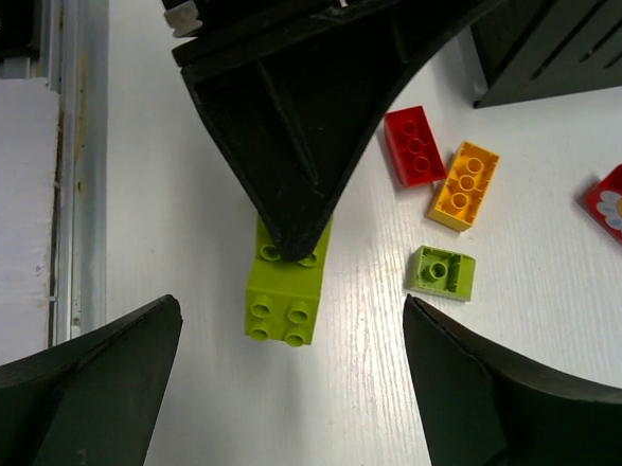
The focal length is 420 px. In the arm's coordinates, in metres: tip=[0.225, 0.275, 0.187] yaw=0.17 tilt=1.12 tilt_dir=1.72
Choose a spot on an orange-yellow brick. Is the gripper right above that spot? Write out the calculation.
Orange-yellow brick: pixel (455, 207)
Where the gripper would land: (291, 313)
Gap right in the picture: about 0.124 m
Gap up in the picture: about 0.094 m
Picture right, in the arm's axes = (cos(yaw), sin(yaw)) = (cos(0.17), sin(0.17)) = (0.986, 0.169)
Picture up, in the arm's axes = (-sin(yaw), cos(yaw)) = (-0.169, 0.986)
Move = gap right * picture right + gap up * picture up = 0.124 * (0.986, 0.169) + 0.094 * (-0.169, 0.986) = (0.106, 0.114) m
New position = tip + move = (0.225, 0.275) + (0.106, 0.114) = (0.331, 0.389) m
Distance to move = sqrt(0.106^2 + 0.114^2) = 0.156 m
Lined up (within 0.02 m)? 0.156 >= 0.02, so no
